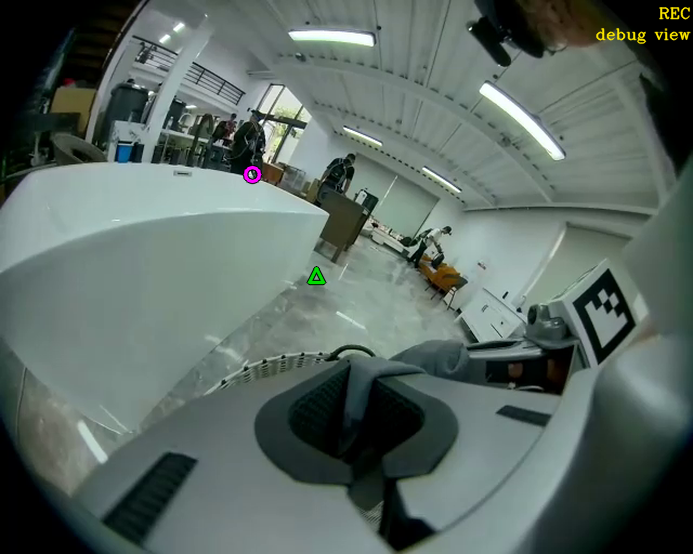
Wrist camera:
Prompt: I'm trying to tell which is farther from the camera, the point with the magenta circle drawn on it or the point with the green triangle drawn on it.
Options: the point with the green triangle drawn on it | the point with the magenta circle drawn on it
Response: the point with the magenta circle drawn on it

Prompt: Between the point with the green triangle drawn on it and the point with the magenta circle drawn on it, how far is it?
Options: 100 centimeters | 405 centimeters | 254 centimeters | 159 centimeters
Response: 254 centimeters

